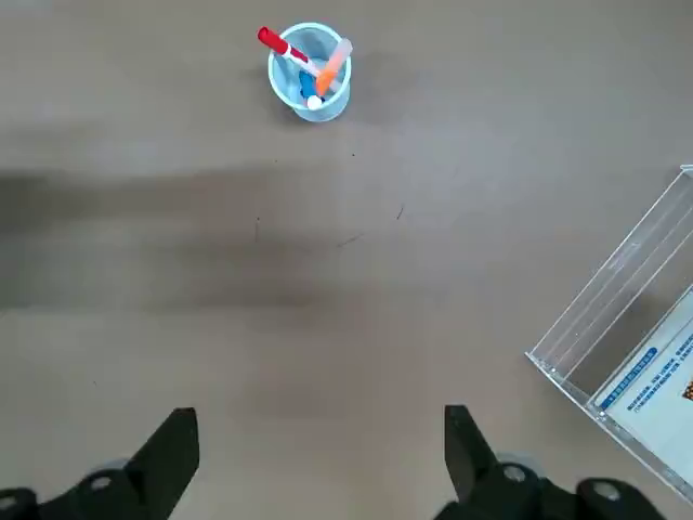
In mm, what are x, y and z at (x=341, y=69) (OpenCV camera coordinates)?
(-7, -223, 485)

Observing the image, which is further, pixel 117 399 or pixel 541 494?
pixel 117 399

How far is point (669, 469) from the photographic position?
1.366 ft

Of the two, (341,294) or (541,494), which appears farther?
(341,294)

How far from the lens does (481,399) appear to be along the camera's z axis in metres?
0.597

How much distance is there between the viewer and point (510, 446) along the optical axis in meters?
0.606

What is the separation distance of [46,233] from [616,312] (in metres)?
0.811

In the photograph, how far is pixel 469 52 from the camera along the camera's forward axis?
52.7cm

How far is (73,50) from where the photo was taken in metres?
0.560

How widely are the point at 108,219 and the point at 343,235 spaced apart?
336 mm

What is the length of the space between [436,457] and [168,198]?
1.764 ft

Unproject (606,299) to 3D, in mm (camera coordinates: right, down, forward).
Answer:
(350, 51, 563)

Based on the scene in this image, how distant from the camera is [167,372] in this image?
62.4cm

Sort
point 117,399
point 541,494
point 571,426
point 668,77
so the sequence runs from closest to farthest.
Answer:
point 541,494, point 668,77, point 571,426, point 117,399

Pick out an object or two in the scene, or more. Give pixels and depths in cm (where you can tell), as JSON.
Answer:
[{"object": "pen cup", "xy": [310, 70], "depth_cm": 47.1}, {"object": "clear storage rack", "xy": [622, 346]}]

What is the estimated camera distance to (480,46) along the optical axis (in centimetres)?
52.5

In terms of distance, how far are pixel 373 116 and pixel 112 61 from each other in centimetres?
35.9

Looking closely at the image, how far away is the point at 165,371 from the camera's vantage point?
62.4 cm
